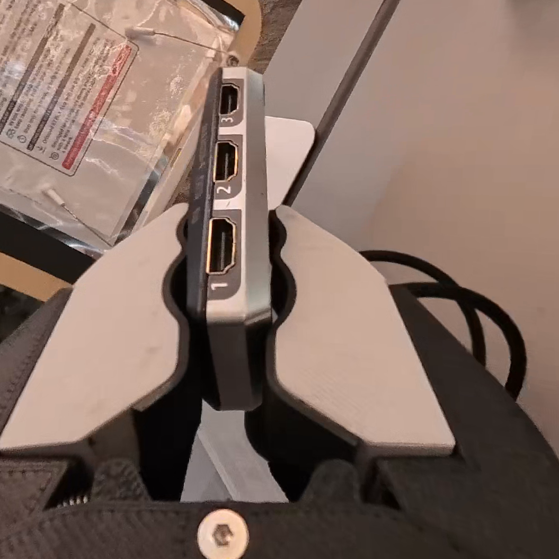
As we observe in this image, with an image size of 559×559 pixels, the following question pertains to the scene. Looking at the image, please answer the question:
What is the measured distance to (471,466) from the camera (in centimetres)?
6.7

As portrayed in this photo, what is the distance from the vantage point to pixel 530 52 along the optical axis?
0.335 metres

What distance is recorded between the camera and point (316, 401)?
72mm

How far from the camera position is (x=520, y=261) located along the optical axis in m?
0.301

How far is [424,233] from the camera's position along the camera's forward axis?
1.144 ft

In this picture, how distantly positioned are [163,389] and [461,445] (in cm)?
4.6

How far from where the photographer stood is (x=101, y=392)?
70 millimetres

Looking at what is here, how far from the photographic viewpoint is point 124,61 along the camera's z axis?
1.100ft

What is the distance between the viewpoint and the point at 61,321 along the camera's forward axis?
0.082 m

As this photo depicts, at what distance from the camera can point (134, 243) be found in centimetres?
10.4

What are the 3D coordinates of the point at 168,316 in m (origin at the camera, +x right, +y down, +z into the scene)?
(-0.023, 0.007, 0.085)

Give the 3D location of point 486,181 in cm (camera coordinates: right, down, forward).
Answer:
(15.1, -7.6, 32.9)

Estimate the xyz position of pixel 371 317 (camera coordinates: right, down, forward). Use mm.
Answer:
(18, 7, 89)
